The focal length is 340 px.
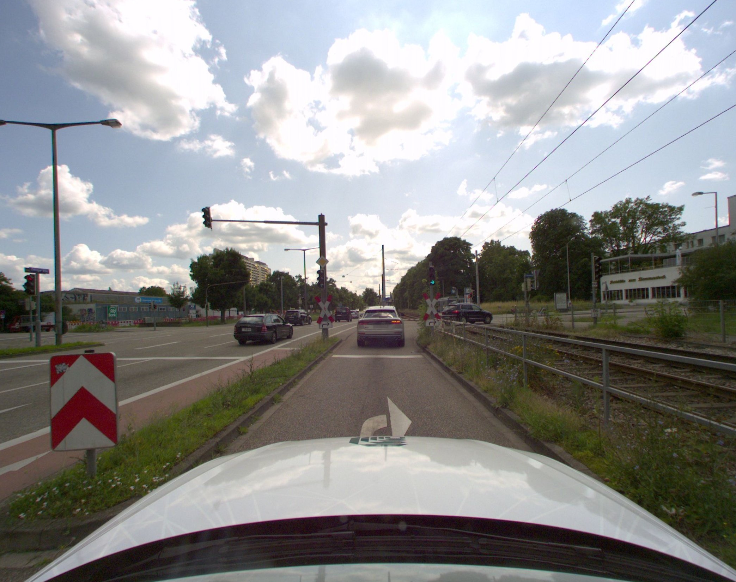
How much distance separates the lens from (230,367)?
952 centimetres

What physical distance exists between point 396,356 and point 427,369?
2653 millimetres

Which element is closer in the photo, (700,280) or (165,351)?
(165,351)

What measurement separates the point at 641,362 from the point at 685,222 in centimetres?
6991

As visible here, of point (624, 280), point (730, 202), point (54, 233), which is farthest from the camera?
point (730, 202)

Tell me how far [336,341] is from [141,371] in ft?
25.3

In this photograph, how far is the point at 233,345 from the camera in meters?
15.9

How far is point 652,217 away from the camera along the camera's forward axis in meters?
58.3

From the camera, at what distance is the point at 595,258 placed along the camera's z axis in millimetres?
58114

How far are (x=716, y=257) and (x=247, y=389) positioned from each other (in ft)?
70.8

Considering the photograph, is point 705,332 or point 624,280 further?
point 624,280

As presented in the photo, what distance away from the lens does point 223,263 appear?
54.7 metres

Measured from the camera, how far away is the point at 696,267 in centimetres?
1637

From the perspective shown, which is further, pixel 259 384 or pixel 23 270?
pixel 23 270

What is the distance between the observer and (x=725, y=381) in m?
6.12

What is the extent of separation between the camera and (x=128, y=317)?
65.8 m

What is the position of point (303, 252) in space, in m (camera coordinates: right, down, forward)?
(-9.20, -5.24, 48.95)

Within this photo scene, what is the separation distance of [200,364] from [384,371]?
223 inches

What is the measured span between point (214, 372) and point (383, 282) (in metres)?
42.2

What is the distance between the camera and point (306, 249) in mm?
48924

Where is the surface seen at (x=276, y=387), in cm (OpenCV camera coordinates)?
(-164, 170, 603)

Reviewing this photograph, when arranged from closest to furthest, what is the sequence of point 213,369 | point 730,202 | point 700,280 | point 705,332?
point 213,369
point 705,332
point 700,280
point 730,202

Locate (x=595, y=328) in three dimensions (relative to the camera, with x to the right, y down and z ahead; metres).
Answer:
(10.68, 1.73, 15.90)
